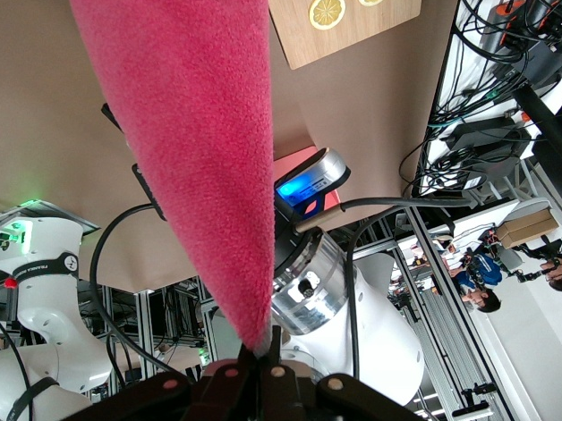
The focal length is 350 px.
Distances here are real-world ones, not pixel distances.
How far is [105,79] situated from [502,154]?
1290 mm

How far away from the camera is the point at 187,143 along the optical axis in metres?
0.141

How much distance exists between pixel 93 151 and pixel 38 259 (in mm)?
328

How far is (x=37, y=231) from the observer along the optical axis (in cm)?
82.8

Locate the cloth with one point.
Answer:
(201, 157)

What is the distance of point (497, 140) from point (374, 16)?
2.406 feet

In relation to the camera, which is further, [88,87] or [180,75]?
[88,87]

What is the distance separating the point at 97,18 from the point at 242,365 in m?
0.161

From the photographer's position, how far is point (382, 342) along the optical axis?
1.058ft

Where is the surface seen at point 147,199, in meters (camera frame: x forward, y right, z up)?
(0.913, -0.351, 0.028)

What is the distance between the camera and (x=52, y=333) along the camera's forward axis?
81.2 cm

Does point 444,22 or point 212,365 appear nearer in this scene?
point 212,365

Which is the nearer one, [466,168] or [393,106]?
[393,106]

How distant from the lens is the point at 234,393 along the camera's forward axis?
10.3cm

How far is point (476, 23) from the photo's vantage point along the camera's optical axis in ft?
2.202

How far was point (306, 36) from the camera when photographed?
587 millimetres

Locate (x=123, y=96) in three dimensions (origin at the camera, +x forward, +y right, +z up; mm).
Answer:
(151, -68, 49)

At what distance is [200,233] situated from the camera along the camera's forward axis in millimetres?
138
